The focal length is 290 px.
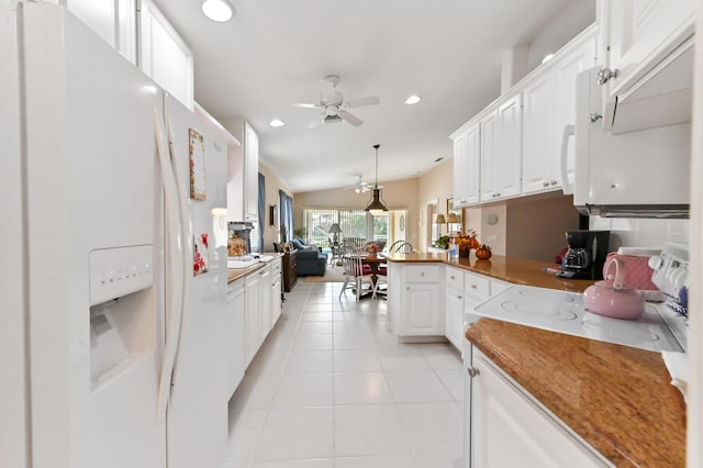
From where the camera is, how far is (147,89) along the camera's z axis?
0.87 m

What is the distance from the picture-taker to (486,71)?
2.74m

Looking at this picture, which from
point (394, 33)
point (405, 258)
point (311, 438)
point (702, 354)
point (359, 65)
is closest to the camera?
point (702, 354)

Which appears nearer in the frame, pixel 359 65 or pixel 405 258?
pixel 359 65

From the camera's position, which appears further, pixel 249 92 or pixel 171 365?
pixel 249 92

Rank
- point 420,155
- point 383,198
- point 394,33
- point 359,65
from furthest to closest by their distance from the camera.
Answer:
point 383,198 > point 420,155 > point 359,65 > point 394,33

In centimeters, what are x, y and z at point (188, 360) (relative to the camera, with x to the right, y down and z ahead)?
(-61, 48, 108)

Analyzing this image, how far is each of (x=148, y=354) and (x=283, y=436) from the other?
3.91ft

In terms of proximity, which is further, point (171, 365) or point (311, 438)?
point (311, 438)

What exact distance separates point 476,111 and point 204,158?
3.66 meters

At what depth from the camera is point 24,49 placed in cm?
61

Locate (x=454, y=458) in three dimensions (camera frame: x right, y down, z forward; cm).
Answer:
(55, 120, 154)

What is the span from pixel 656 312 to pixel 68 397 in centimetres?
188

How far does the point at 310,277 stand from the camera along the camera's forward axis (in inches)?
283

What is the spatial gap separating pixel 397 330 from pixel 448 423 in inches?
51.2

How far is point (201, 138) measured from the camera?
3.85 ft

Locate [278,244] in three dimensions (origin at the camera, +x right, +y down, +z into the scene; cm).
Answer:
(-148, 21, 585)

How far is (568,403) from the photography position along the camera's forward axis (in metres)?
0.58

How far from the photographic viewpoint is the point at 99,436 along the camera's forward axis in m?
0.69

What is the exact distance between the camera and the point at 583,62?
178 centimetres

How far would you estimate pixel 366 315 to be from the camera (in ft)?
13.3

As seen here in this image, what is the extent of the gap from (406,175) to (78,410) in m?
8.84

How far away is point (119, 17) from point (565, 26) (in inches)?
110
